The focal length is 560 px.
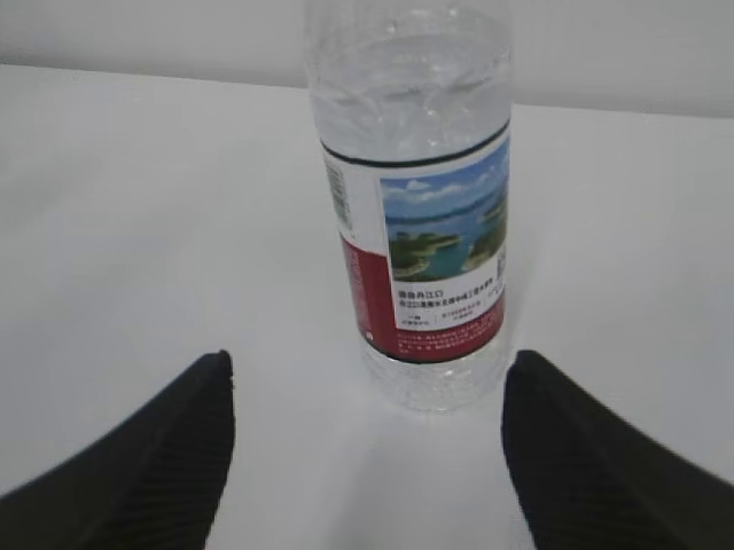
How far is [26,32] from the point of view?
674 mm

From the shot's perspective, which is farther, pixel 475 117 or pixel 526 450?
pixel 475 117

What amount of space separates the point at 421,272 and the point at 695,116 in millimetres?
338

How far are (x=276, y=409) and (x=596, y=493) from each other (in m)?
0.191

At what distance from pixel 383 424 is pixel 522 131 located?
27.3cm

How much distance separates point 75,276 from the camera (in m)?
0.352

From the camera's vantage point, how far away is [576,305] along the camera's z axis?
0.280 meters

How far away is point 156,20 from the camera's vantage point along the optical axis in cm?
57.8

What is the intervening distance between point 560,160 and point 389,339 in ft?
0.755

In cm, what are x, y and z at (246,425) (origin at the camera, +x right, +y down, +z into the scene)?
(-5.4, 7.5, 24.7)

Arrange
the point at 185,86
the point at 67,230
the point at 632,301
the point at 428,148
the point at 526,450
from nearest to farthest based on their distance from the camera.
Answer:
the point at 526,450
the point at 428,148
the point at 632,301
the point at 67,230
the point at 185,86

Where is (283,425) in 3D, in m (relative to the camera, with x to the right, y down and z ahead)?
(-0.037, 0.074, 0.244)

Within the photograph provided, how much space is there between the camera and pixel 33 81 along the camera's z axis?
65.7cm

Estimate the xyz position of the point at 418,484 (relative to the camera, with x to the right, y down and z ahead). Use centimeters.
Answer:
(1.8, 8.8, 21.6)

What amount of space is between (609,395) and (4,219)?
0.421 metres

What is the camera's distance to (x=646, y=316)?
26.8cm

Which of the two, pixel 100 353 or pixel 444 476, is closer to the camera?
pixel 444 476

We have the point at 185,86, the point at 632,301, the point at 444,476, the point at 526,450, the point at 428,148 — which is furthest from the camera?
the point at 185,86

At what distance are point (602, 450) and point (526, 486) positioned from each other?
0.028 meters

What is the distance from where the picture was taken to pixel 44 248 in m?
0.382

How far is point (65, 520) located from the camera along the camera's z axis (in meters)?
0.065

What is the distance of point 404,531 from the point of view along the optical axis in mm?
202

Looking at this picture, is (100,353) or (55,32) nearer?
(100,353)
